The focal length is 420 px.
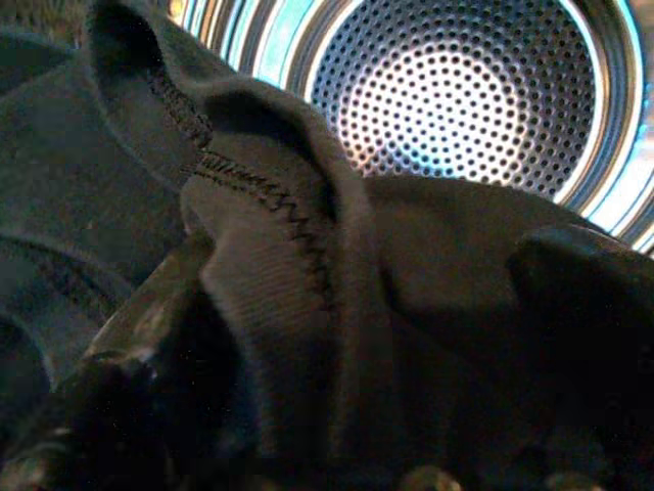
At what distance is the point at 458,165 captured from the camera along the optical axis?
486 mm

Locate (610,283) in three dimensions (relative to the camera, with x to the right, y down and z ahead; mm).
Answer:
(48, 7, 69)

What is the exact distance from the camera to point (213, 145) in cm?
8.0

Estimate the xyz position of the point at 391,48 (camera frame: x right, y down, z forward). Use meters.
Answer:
(0.075, -0.224, 0.474)

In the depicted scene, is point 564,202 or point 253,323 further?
point 564,202

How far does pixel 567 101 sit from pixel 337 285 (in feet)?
1.60

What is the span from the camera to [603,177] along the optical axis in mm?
451

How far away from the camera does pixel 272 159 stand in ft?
0.25

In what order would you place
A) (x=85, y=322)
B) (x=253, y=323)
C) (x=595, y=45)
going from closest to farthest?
(x=253, y=323) < (x=85, y=322) < (x=595, y=45)

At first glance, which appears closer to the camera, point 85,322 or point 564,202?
point 85,322

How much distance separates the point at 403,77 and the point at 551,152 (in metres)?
0.19

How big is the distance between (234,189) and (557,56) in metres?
0.48

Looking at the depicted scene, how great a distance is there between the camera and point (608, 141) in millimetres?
445

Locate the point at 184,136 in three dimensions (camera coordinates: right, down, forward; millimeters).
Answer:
(-31, -23, 88)

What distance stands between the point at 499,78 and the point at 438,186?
41.5 cm

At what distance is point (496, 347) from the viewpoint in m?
0.09

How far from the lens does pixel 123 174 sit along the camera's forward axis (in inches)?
3.53

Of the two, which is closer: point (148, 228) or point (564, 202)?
point (148, 228)

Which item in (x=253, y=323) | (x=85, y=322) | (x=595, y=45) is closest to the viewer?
(x=253, y=323)

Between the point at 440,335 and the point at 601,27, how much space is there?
18.96 inches

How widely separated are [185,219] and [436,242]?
0.06m

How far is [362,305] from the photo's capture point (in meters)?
0.07

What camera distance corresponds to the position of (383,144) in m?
0.50
